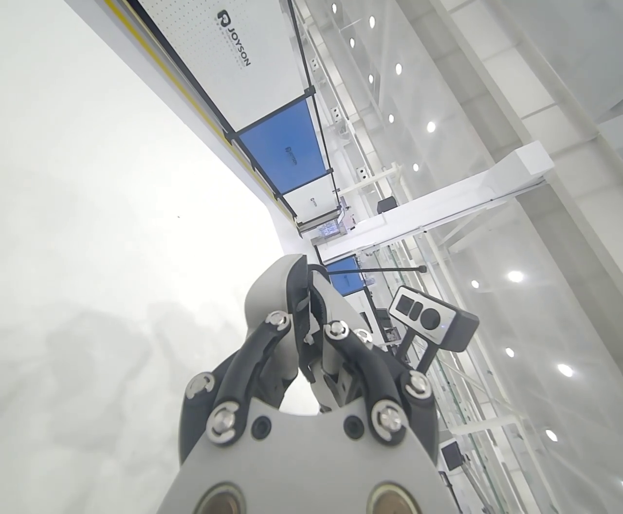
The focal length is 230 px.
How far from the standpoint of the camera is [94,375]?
14.3cm

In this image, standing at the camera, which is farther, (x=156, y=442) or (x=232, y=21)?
(x=232, y=21)

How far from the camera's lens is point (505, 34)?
2.25 metres

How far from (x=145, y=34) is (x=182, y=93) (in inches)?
13.22

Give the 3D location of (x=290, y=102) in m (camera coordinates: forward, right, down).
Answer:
(1.852, -0.120, -1.416)

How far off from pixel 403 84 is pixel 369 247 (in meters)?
2.97

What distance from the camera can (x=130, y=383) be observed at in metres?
0.16

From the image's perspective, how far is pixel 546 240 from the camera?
2.42 metres

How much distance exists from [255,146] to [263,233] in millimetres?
1946

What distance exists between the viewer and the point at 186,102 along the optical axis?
151.3 centimetres

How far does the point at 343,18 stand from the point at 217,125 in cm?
483.5

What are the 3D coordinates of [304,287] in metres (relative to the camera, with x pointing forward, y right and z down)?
(0.121, 0.000, 0.009)

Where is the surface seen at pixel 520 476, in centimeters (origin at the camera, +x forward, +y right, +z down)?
(355.9, 379.6, 362.6)

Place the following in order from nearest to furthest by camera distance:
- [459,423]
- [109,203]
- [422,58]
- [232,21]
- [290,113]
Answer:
[109,203] → [232,21] → [290,113] → [422,58] → [459,423]

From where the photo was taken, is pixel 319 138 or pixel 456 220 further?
pixel 456 220

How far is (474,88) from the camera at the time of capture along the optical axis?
103.24 inches

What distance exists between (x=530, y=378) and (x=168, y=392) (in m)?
4.76

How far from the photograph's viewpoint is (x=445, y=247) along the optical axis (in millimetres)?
4093

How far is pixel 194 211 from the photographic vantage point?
326 mm

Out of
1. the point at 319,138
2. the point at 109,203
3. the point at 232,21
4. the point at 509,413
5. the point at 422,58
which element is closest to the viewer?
the point at 109,203

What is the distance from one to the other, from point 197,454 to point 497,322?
4.70 m

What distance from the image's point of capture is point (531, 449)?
10.744ft

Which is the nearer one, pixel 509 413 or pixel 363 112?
pixel 509 413
